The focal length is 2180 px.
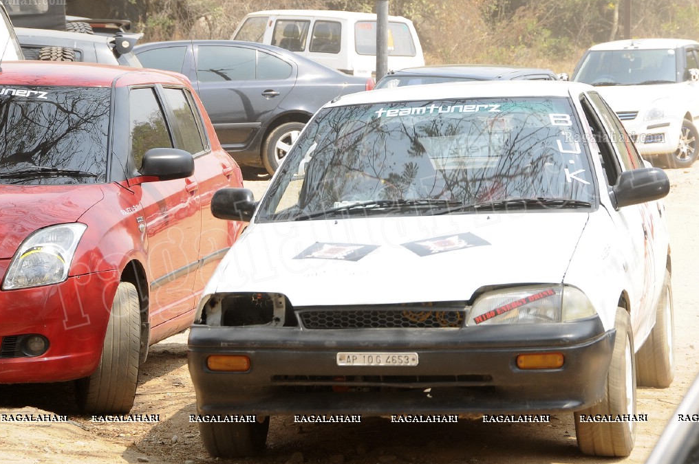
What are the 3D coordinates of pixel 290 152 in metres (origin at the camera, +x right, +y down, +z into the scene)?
(-0.29, -0.39, 10.69)

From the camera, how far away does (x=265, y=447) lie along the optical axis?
9642mm

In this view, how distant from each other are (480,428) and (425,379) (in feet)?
6.27

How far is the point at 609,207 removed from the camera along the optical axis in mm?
9590

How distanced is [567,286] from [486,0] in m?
71.8

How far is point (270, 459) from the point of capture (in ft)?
30.7

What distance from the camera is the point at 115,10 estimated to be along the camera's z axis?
57532mm

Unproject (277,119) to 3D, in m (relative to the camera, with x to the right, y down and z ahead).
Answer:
(-0.96, -1.50, 29.19)

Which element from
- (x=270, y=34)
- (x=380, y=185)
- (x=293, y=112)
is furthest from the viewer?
(x=270, y=34)

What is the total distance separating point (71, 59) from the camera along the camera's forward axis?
67.0 feet

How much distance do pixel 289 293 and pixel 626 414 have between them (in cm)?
146

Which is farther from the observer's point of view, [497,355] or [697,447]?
[497,355]

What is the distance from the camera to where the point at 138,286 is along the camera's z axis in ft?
36.5

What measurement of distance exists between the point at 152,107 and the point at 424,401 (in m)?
4.88

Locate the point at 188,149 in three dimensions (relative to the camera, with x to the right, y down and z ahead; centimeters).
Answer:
(-100, -51, 1345)

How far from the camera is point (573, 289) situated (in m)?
8.18

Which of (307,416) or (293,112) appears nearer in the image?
(307,416)

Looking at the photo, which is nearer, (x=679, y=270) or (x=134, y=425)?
(x=134, y=425)

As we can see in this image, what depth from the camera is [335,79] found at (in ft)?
97.2

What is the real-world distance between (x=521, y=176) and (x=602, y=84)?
24466 millimetres

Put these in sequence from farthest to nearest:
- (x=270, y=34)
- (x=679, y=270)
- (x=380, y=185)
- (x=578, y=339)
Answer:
1. (x=270, y=34)
2. (x=679, y=270)
3. (x=380, y=185)
4. (x=578, y=339)

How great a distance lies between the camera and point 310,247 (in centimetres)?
904

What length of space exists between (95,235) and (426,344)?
104 inches
